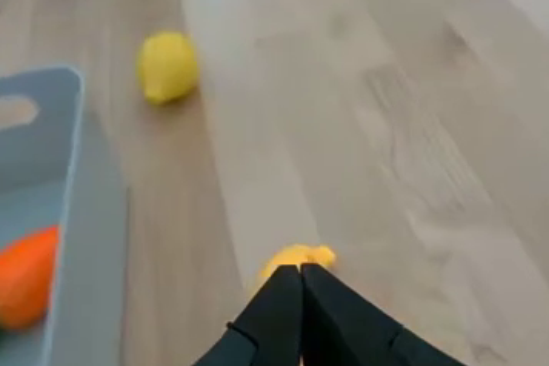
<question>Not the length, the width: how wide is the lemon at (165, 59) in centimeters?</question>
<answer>3.9 centimeters</answer>
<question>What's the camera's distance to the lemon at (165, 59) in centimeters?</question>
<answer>32.8 centimeters</answer>
